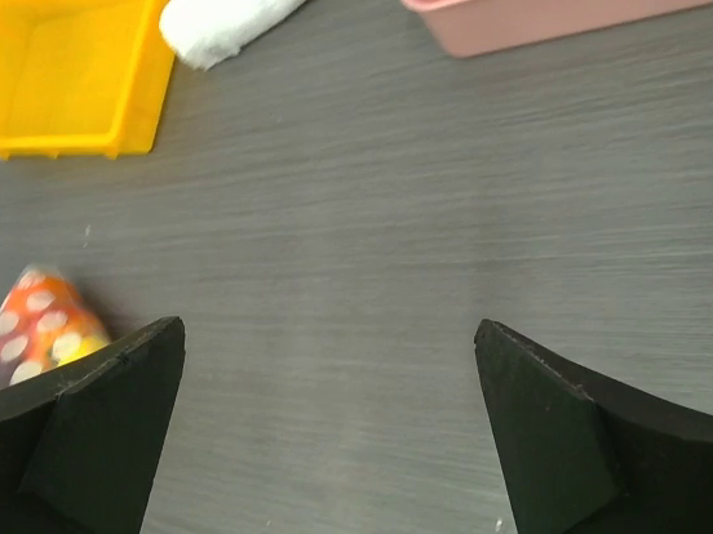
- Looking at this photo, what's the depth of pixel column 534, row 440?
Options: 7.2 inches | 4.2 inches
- 4.2 inches
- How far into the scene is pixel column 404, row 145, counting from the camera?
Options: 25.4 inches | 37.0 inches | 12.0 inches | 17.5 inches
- 17.5 inches
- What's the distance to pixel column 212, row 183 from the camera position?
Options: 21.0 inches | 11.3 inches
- 21.0 inches
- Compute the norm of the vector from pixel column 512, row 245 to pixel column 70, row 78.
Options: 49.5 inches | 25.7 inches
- 25.7 inches
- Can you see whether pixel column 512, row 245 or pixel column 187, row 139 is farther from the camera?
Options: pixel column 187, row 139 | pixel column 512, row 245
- pixel column 187, row 139
